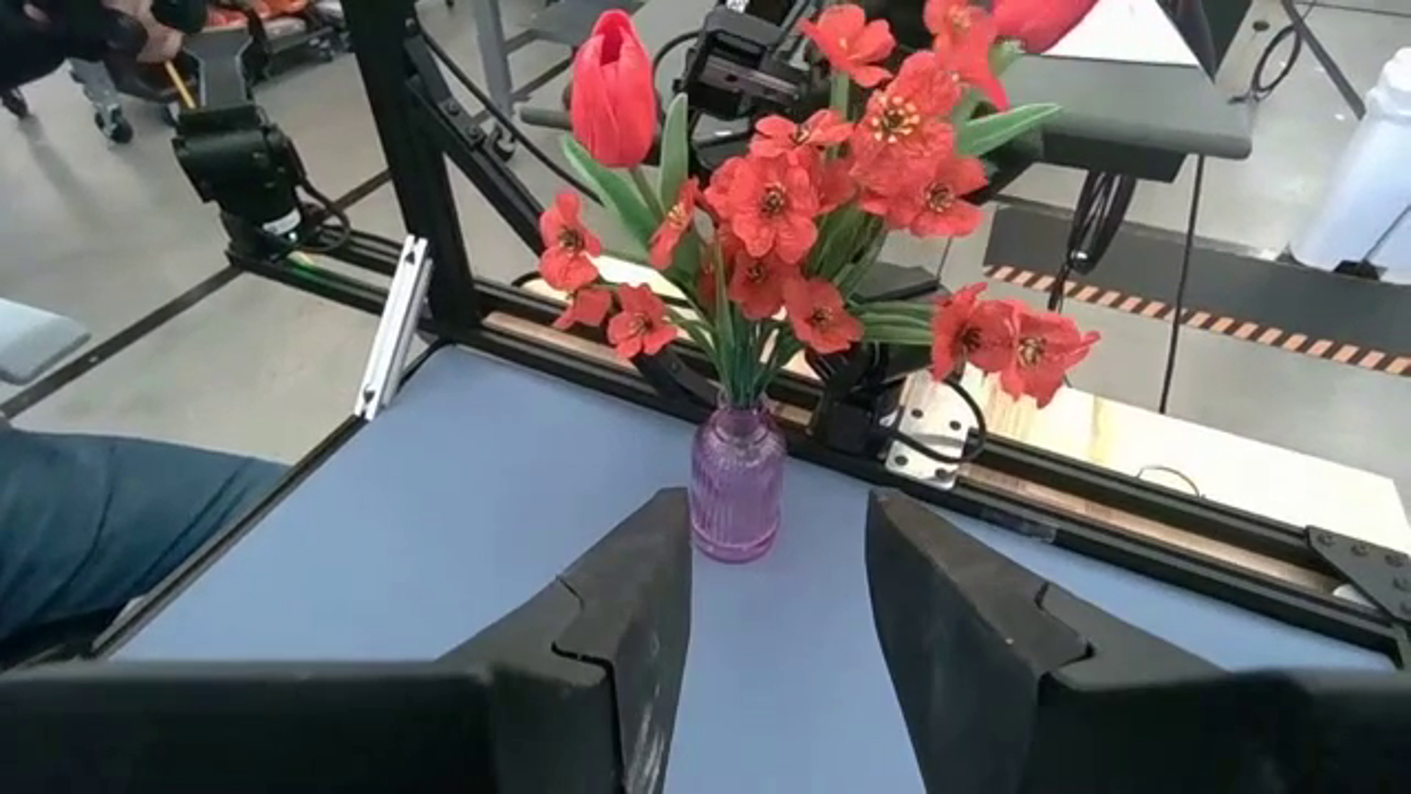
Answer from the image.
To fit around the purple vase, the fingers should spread 2.3 inches.
